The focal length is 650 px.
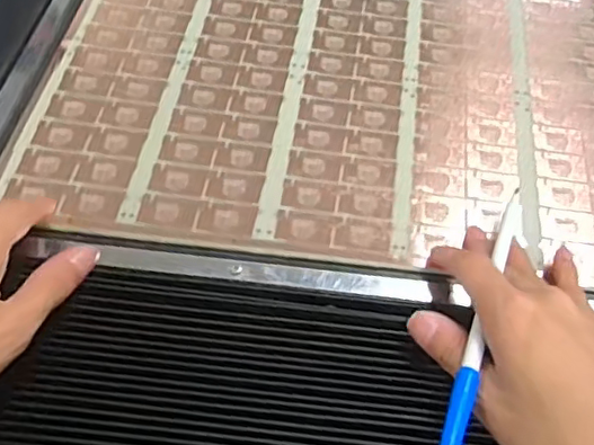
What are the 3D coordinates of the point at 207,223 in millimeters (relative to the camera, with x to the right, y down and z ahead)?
(-54, 0, 415)

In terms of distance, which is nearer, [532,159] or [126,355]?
[126,355]

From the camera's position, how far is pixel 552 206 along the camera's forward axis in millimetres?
418

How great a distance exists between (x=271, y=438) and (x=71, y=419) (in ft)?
0.34

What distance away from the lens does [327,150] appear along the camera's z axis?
44.4 centimetres

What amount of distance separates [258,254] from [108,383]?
0.11m

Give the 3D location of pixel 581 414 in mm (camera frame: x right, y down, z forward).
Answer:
(123, 82, 278)

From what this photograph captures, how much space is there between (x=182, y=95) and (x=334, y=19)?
0.14m

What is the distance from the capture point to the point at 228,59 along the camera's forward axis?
0.49 meters

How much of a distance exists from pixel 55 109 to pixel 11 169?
5.3 cm

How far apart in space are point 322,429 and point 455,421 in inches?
3.70

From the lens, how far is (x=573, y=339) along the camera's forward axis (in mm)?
299

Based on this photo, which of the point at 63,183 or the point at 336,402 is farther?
the point at 63,183

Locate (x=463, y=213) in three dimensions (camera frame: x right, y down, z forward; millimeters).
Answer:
(109, -6, 418)

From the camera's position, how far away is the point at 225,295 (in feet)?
1.29

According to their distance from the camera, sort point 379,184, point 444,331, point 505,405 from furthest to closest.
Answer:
1. point 379,184
2. point 444,331
3. point 505,405

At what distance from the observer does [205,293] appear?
0.39 metres

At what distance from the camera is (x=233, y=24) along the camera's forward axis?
0.51 metres

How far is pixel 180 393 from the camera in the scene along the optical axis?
384 mm

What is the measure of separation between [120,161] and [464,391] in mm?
263

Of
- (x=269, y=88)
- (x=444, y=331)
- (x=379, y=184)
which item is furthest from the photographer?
(x=269, y=88)

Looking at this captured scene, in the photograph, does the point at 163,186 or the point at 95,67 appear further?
the point at 95,67

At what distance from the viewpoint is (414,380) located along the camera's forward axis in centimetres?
36.2
